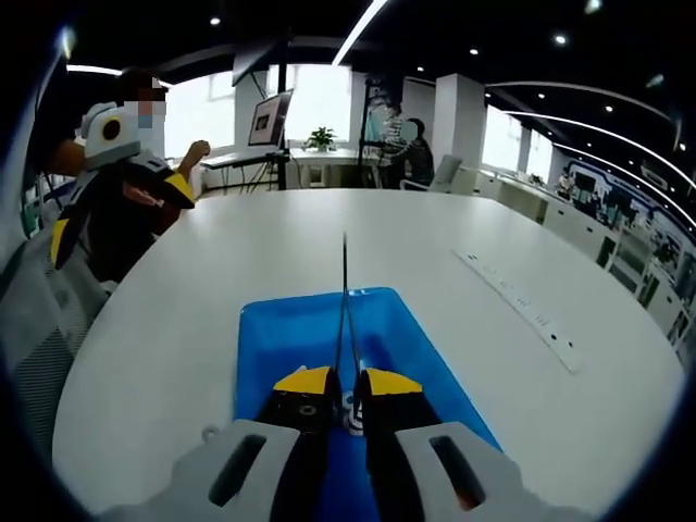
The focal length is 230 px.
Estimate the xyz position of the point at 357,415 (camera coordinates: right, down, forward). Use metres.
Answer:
(0.005, 0.104, 0.133)

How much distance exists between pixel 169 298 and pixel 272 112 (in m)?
0.822

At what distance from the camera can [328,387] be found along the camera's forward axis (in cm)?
8.6

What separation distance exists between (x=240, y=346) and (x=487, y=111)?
18.503 ft

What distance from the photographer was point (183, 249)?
333 mm

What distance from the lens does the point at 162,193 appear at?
164 millimetres

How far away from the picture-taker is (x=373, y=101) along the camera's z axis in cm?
158.9

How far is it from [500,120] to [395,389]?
5.921 meters

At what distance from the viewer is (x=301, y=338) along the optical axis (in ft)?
0.599

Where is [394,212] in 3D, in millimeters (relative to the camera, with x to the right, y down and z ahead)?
(108, -128, 539)

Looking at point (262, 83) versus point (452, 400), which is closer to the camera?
point (452, 400)

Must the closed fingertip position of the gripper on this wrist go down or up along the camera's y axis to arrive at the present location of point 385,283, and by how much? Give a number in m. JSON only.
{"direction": "up", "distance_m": 0.039}

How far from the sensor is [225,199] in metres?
0.606

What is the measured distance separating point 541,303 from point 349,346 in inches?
11.60

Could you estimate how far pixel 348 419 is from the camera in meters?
0.134

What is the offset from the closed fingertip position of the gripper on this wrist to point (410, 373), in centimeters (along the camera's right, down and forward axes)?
(4.1, 1.8, 2.7)

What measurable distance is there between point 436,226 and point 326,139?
287.8 centimetres

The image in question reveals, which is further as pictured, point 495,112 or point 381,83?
point 495,112

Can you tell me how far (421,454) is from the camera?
0.044 m

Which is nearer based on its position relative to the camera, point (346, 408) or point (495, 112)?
point (346, 408)

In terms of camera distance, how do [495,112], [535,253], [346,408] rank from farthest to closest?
[495,112] > [535,253] > [346,408]

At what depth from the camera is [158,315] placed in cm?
19.5

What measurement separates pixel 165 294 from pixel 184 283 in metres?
0.032

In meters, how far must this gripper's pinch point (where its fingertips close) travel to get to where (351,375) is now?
0.053

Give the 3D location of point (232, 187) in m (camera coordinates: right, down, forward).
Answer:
(-2.310, -1.531, 3.910)

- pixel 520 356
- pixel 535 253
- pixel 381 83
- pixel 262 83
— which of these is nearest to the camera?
pixel 520 356

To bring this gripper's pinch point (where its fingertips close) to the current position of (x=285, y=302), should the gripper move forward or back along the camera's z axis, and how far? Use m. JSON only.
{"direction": "forward", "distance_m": 0.041}
